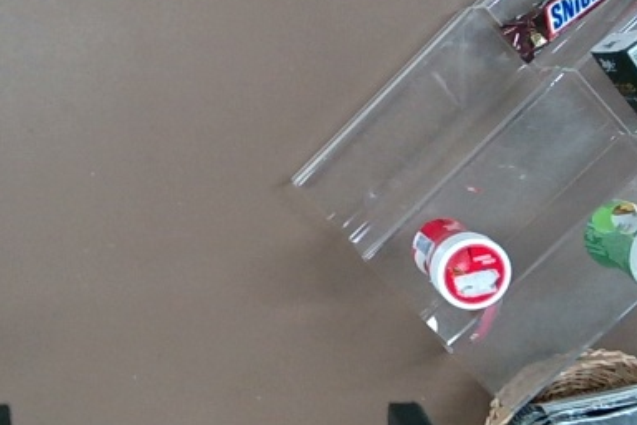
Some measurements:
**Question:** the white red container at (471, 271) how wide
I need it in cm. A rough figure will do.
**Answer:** roughly 5 centimeters

